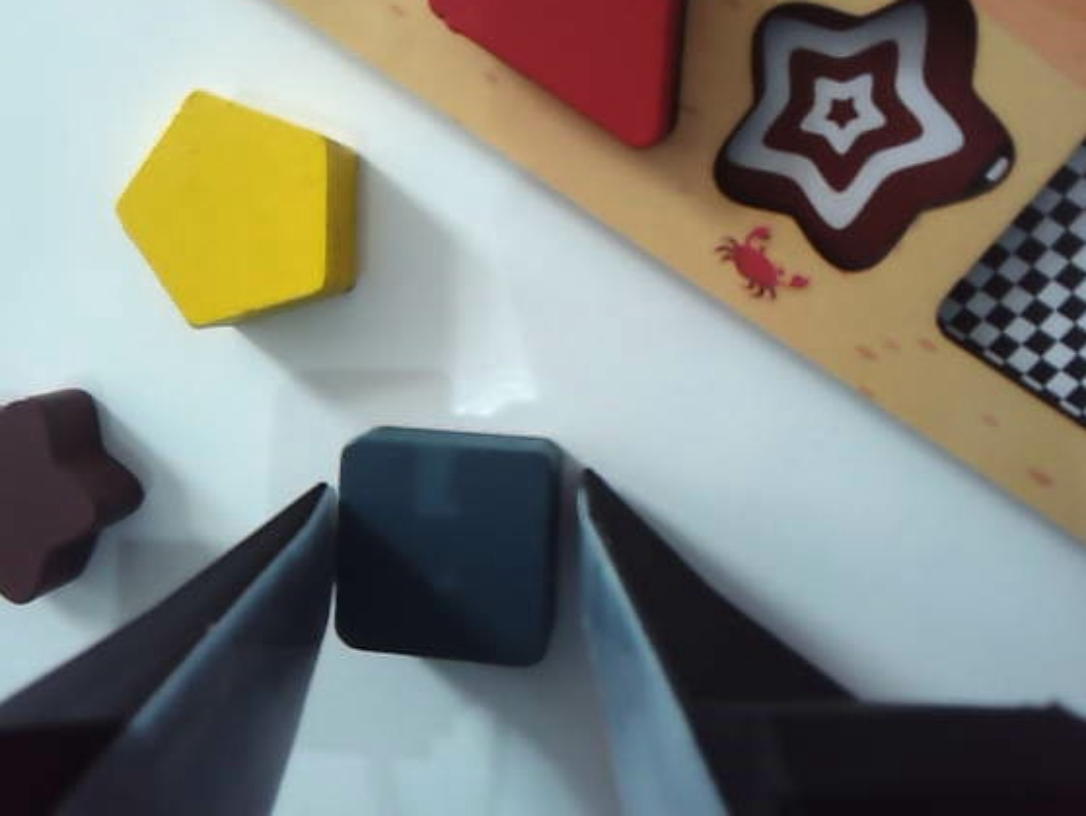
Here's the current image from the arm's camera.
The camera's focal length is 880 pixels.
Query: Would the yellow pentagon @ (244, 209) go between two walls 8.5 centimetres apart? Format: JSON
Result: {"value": true}
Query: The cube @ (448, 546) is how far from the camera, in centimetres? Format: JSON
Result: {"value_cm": 11.6}
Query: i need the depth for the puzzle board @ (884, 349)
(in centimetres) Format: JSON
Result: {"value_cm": 11.8}
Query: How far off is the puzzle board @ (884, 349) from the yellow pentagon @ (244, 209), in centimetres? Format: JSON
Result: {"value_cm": 9.2}
